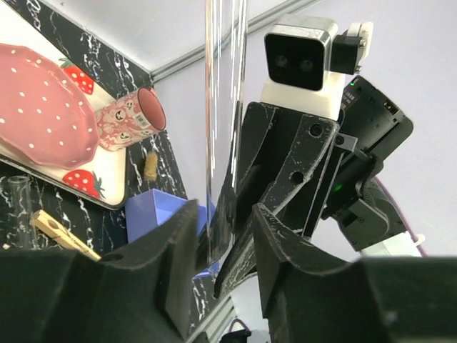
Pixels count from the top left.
[request] Say which of the tray at pixel (96, 181) and the tube at pixel (23, 235) is closer to the gripper's fingertips.
[reply] The tube is nearest.
[request] You're trying to reach the plate at pixel (48, 121). Move left or right?
[reply] Left, that's it.
